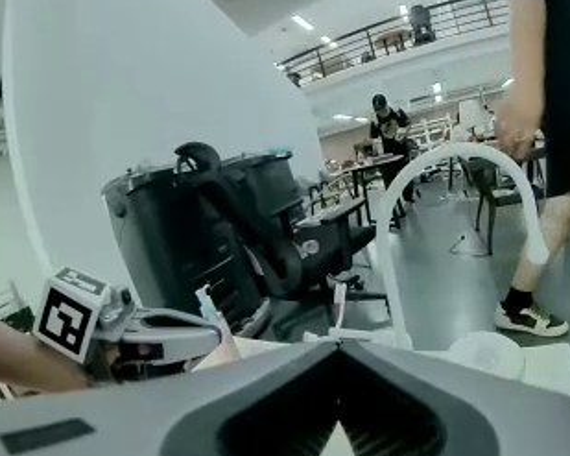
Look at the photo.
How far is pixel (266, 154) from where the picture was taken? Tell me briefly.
The camera sees pixel (266, 154) at a depth of 2.03 metres.

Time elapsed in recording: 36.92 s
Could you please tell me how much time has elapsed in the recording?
36.92 s

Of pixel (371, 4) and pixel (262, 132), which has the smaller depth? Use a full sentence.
From the camera's viewpoint, the closer of pixel (371, 4) and pixel (262, 132) is pixel (262, 132).

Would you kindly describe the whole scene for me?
This is a large, bright indoor space with a white wall on the left, black furniture, and a railed upper level in the background. In front there is a white curved arch-shaped object and, at the left, a gripper part with a black-and-white square marker. One person stands by a table further back, and another is partly visible at the right edge.

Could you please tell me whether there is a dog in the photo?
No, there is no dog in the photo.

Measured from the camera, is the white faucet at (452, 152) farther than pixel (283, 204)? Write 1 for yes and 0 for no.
0

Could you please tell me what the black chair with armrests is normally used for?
It is normally used for sitting on.

